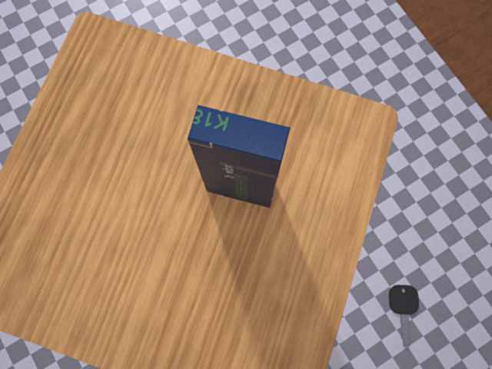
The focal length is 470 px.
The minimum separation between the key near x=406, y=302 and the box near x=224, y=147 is 139 mm.
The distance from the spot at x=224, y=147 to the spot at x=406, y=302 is 251 mm.
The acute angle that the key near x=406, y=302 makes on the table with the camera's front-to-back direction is 3 deg.
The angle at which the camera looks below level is 76 deg.
